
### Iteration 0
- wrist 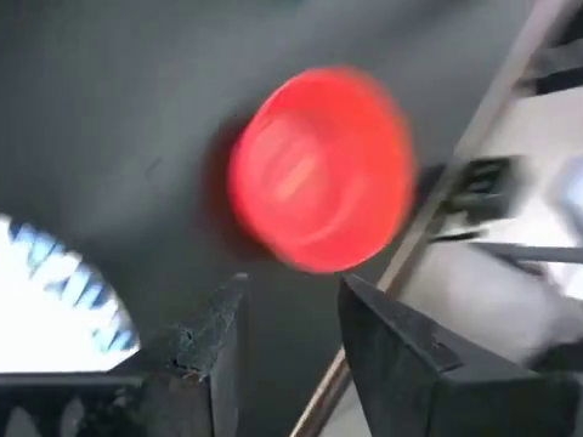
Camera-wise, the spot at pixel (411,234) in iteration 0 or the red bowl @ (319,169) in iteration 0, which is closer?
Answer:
the red bowl @ (319,169) in iteration 0

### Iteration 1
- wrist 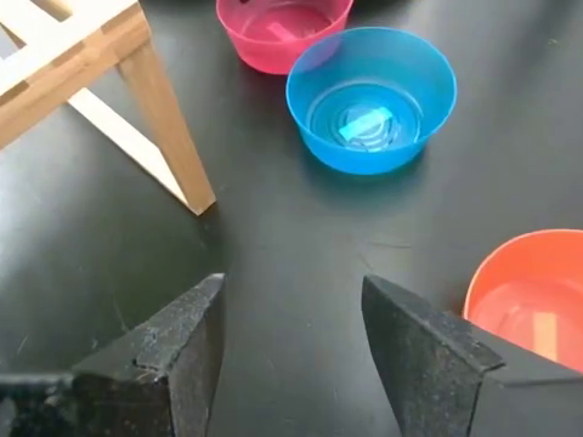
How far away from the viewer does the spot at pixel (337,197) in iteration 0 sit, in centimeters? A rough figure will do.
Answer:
28 centimetres
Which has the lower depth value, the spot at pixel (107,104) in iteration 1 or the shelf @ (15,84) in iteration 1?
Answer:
the shelf @ (15,84) in iteration 1

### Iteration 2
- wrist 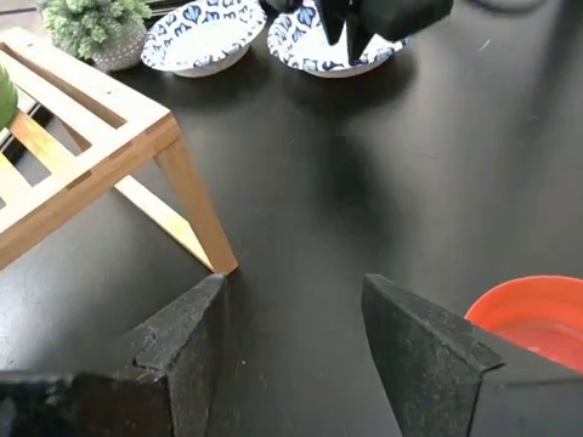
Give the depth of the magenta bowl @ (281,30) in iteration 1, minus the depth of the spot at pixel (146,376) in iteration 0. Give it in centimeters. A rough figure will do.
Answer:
35 centimetres
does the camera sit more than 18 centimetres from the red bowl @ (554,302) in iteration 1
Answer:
yep
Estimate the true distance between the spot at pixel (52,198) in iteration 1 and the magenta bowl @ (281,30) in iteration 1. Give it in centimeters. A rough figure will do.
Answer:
26 centimetres
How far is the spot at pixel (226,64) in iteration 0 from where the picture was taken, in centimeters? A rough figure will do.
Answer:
24 centimetres
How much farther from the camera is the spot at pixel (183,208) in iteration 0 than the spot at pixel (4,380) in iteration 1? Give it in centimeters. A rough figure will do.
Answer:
20 centimetres
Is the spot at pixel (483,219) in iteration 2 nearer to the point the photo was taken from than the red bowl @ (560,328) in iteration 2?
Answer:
nope
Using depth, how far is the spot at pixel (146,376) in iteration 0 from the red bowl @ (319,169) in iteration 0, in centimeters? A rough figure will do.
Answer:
25 centimetres
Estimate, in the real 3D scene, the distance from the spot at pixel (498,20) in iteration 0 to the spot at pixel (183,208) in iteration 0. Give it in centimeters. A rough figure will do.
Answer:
35 centimetres
